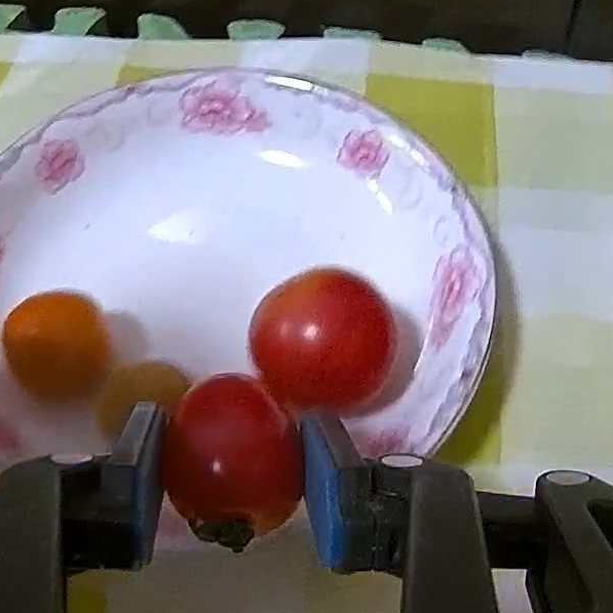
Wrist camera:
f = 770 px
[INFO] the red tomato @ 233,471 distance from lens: 13.1 cm
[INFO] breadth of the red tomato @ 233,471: 2.6 cm
